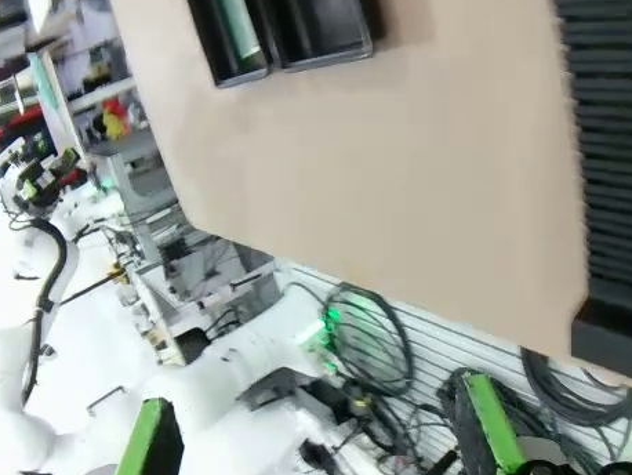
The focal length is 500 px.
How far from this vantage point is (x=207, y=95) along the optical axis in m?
0.695

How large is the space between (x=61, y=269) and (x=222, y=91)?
53.3 cm

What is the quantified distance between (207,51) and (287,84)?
0.421ft

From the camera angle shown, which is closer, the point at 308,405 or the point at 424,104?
the point at 424,104

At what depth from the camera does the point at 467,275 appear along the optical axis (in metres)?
0.420

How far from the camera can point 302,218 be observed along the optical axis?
2.033 feet

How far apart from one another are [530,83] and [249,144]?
427 mm

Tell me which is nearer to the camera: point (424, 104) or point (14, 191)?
point (424, 104)

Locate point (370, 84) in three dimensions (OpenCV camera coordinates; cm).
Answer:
(4.6, -13.2, 41.4)

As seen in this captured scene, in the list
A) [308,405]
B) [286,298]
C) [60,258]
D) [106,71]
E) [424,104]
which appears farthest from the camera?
[106,71]

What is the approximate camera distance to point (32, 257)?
87.2 centimetres

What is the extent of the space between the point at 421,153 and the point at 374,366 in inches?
25.38

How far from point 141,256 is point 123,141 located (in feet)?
2.281

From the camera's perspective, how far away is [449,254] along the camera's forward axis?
42.6cm

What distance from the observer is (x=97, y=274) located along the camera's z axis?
3.072 m

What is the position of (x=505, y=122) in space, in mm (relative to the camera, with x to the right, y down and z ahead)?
(129, -80, 318)

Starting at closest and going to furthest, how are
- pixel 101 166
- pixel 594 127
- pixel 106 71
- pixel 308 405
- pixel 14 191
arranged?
pixel 594 127 → pixel 14 191 → pixel 308 405 → pixel 101 166 → pixel 106 71

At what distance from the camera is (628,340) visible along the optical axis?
25.1 cm

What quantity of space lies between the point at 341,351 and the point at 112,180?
196.2cm

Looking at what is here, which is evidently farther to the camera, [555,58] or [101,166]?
[101,166]

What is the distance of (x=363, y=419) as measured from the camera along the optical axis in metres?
1.104

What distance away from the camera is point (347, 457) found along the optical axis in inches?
46.40

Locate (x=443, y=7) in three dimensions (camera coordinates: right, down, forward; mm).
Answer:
(87, -162, 315)
